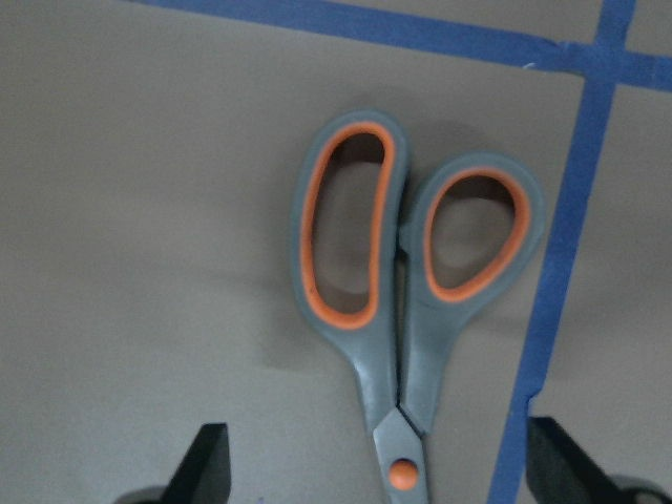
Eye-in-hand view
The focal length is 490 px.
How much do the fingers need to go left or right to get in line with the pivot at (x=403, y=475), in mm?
Right: 11 mm.
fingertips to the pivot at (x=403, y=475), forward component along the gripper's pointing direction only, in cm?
0.5 cm.
